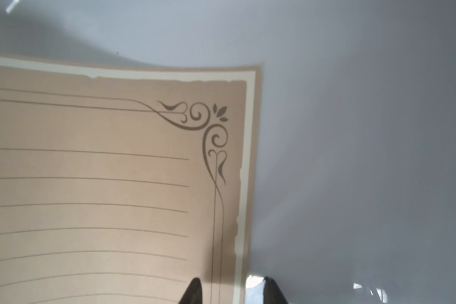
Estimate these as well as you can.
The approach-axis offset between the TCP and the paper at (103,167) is 2.7 centimeters.
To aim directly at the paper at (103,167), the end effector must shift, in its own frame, up.
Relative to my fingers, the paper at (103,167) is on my left.
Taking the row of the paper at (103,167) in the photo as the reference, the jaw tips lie below it.
